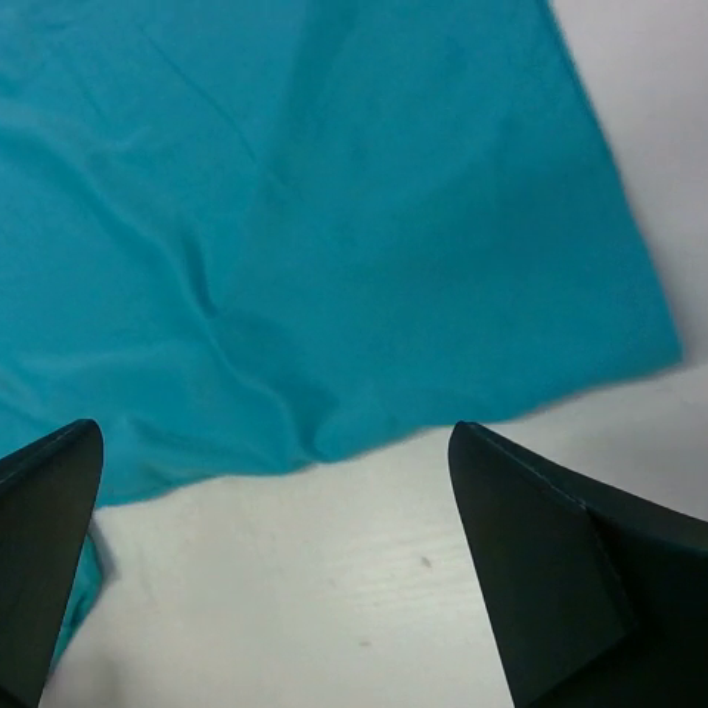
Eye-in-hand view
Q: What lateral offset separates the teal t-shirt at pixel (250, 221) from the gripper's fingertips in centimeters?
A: left: 1.1 cm
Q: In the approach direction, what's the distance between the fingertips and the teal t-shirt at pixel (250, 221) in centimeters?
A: 17.8 cm
